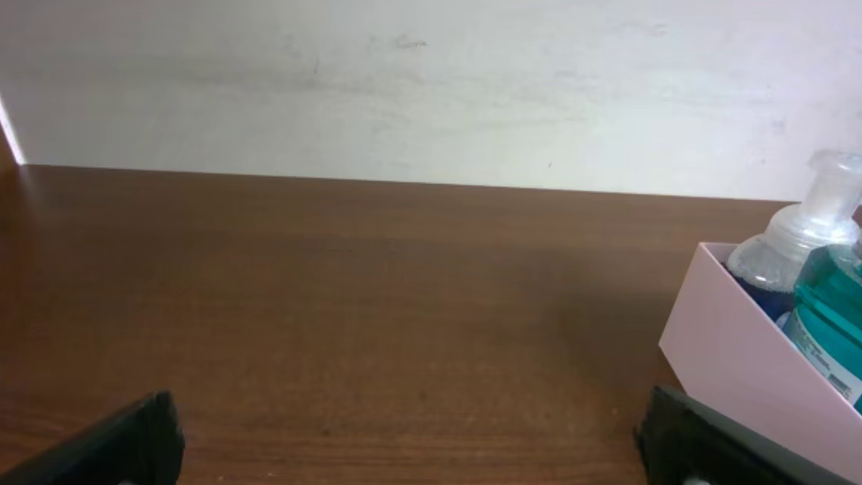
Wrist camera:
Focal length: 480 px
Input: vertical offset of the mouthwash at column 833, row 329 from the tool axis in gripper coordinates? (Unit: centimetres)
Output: 5.8 centimetres down
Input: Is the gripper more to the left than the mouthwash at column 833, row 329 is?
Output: yes
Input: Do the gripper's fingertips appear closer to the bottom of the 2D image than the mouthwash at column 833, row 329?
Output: yes
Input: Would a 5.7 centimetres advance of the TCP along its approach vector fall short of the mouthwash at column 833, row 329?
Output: yes
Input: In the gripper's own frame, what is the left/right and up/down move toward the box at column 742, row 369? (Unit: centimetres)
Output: 18.8 centimetres right; 11.2 centimetres down
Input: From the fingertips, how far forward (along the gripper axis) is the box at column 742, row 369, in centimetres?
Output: about 14.2 centimetres
